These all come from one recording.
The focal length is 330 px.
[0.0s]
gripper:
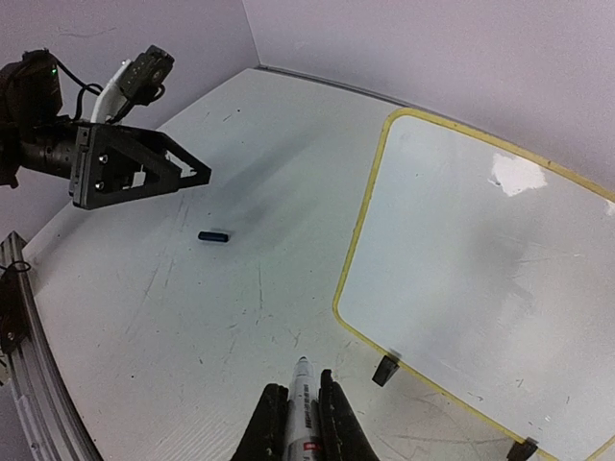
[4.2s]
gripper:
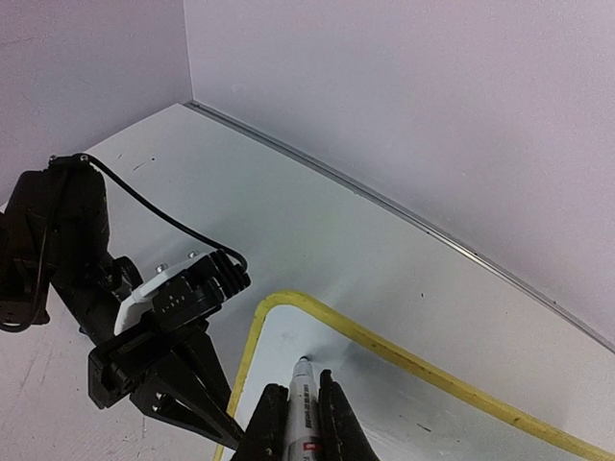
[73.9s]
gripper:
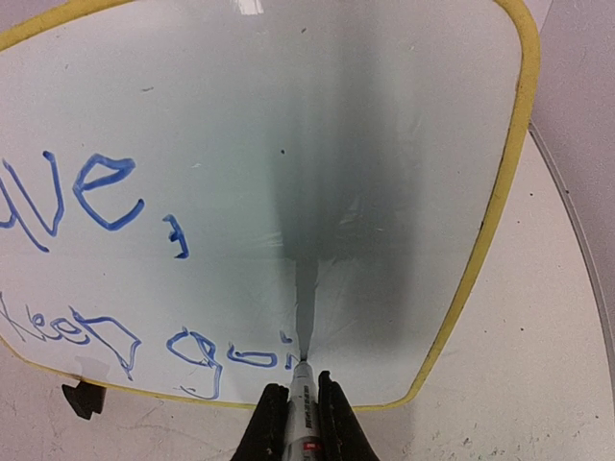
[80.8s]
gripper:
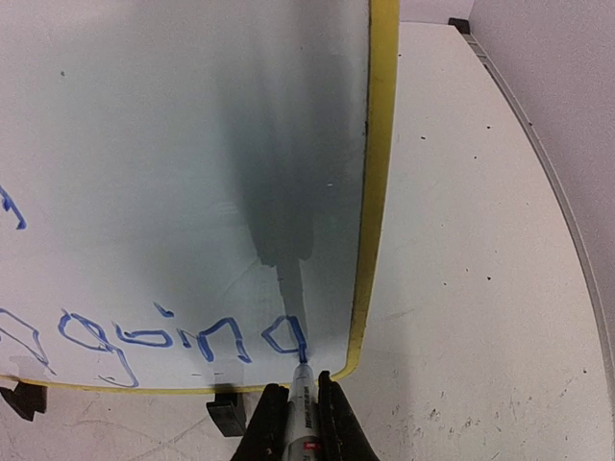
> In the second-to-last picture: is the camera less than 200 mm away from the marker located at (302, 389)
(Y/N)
Y
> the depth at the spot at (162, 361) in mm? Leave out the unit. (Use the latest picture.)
133
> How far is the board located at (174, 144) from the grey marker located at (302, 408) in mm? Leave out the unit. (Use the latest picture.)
70
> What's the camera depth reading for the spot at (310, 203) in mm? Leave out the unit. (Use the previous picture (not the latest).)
95
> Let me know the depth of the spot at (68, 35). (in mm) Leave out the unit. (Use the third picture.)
63
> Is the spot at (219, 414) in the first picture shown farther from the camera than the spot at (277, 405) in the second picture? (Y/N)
Y
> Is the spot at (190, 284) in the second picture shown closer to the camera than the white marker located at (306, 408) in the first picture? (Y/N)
N
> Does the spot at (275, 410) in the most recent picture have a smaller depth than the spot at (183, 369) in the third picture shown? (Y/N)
Y
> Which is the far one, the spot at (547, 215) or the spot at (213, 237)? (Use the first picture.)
spot at (213, 237)
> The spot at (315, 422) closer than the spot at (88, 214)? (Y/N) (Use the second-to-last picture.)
Y
